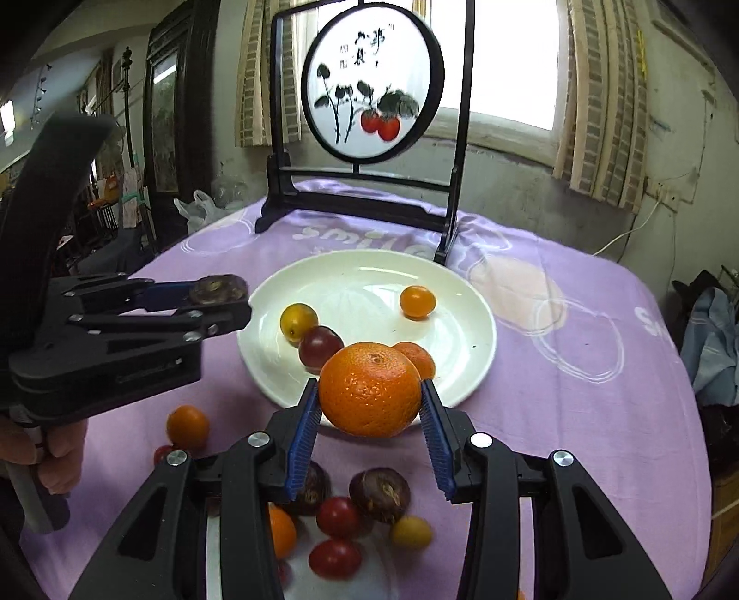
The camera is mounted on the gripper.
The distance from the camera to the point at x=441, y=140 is 33.9 inches.
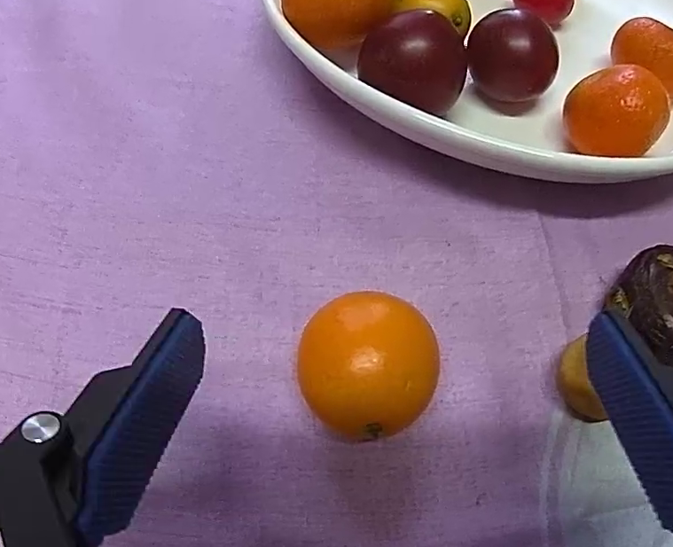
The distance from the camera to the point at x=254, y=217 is 7.3 inches.
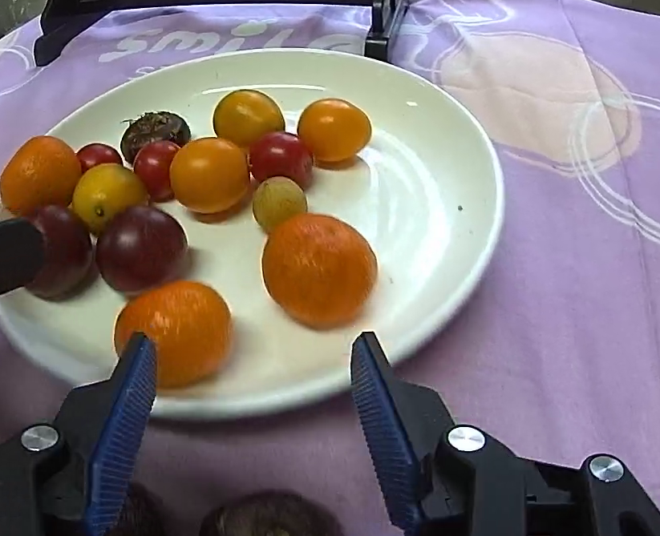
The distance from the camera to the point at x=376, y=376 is 4.2 inches.
